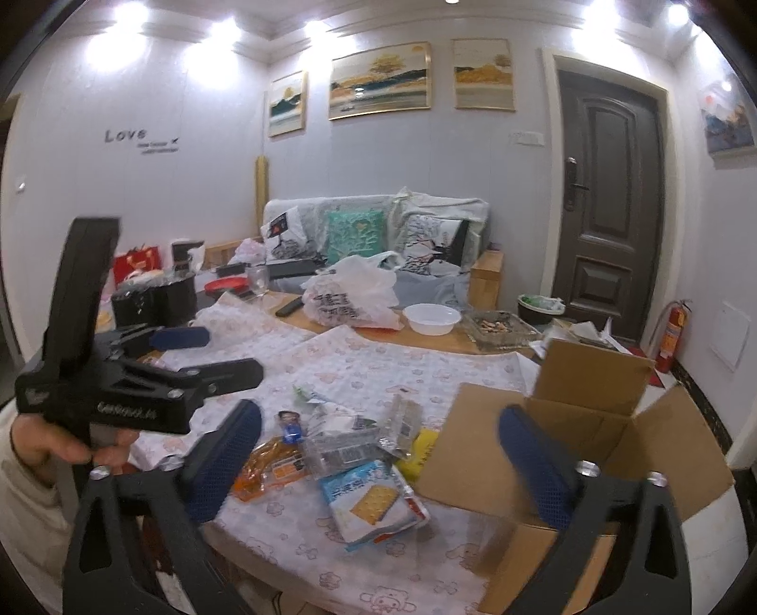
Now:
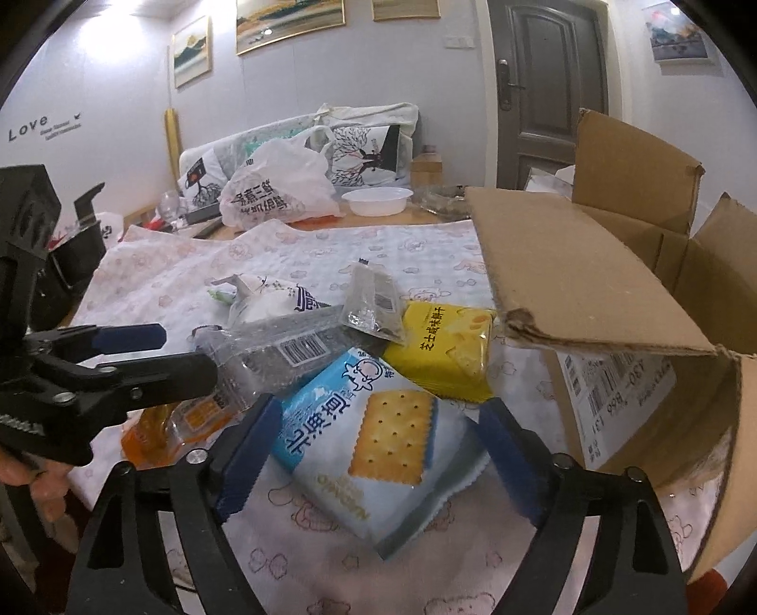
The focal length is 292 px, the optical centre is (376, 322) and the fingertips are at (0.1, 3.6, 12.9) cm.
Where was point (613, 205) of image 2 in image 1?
[563, 398]
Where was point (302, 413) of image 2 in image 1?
[342, 482]
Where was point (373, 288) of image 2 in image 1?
[401, 418]
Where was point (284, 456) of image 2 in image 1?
[328, 496]
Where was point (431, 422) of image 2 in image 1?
[391, 504]
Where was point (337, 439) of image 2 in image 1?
[352, 497]
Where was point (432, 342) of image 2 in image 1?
[424, 462]
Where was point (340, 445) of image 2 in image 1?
[352, 500]
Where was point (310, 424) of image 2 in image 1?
[344, 487]
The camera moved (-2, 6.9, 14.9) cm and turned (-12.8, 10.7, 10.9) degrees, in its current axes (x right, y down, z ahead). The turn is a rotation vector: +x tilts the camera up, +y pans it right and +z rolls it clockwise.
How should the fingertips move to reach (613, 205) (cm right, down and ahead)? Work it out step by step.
Match in image 1: (563, 398)
Lens distortion: too large to triangulate
Estimated depth ≈ 14.2 cm
Right of the camera ≈ 16.8 cm
Down from the camera ≈ -8.3 cm
Offset = (right, down, depth) − fingertips = (16.8, -8.3, 14.2) − (0.1, 3.6, 12.9) = (16.7, -11.9, 1.3) cm
Between the fingers? no
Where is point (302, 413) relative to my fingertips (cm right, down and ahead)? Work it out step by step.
Match in image 1: (342, 482)
Lens distortion: too large to triangulate
Estimated depth ≈ 12.3 cm
Right of the camera ≈ -3.3 cm
Down from the camera ≈ 4.1 cm
Offset = (right, down, depth) − fingertips = (-3.3, 4.1, 12.3) − (0.1, 3.6, 12.9) = (-3.4, 0.5, -0.6) cm
Between the fingers? maybe
